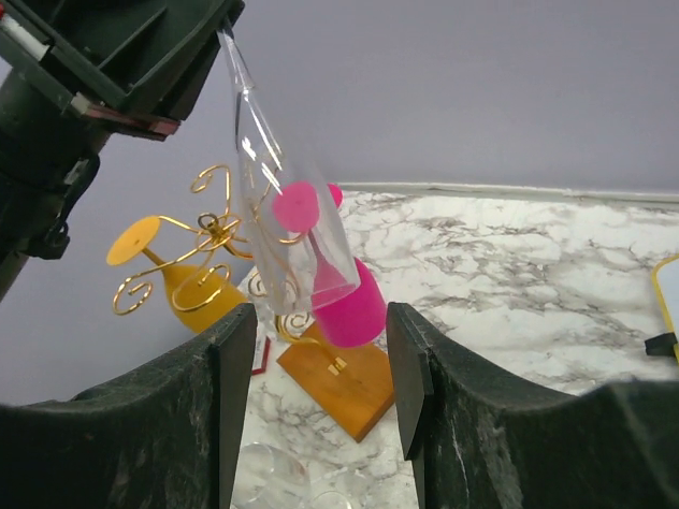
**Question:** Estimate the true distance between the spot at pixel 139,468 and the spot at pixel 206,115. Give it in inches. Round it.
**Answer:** Roughly 36 inches.

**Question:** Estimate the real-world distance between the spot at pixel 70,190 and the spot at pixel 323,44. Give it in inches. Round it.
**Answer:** Roughly 25 inches.

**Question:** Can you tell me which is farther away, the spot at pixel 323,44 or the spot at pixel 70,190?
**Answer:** The spot at pixel 323,44.

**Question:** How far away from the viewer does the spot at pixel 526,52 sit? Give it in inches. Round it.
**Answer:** Roughly 23 inches.

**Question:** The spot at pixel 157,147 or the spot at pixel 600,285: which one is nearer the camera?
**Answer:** The spot at pixel 600,285.

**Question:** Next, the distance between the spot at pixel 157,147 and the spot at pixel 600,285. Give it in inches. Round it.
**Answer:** Roughly 31 inches.

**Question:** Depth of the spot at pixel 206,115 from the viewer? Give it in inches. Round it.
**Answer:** Roughly 35 inches.

